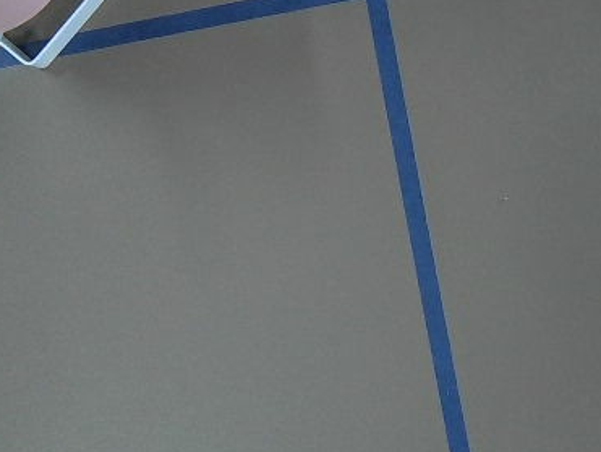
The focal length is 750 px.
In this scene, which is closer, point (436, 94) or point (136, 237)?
point (436, 94)

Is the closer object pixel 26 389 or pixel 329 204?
pixel 329 204

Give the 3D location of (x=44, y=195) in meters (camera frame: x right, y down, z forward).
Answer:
(-0.129, -0.016, 0.394)

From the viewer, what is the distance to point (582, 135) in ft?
1.178

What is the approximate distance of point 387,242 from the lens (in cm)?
37.5

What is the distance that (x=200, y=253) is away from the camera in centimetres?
38.7

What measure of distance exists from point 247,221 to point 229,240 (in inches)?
0.53

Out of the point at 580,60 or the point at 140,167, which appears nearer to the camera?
the point at 580,60

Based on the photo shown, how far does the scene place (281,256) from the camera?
0.382 meters

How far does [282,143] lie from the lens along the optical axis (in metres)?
0.377

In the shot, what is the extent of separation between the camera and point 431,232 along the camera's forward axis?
372 mm

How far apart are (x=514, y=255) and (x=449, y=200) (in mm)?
42

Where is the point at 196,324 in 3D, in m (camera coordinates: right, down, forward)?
(-0.052, 0.050, 0.391)

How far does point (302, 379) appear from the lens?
1.269ft

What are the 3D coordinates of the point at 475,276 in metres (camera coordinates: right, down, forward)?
(0.087, 0.025, 0.372)

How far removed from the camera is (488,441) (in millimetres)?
378

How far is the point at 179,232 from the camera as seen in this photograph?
0.387 meters

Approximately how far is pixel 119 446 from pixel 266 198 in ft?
0.484

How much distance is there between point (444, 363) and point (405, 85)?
0.141 meters

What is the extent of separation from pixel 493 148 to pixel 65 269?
8.82 inches

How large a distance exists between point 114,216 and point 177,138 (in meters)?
0.051
